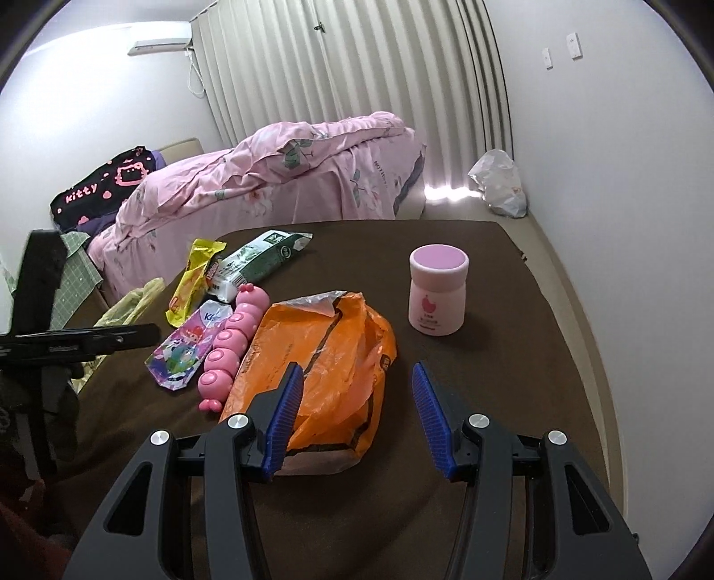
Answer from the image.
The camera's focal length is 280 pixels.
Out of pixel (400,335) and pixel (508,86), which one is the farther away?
I'd go with pixel (508,86).

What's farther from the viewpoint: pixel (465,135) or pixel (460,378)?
Pixel (465,135) is farther.

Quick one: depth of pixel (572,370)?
Maybe 175 mm.

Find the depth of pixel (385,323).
I'd say 198 mm.

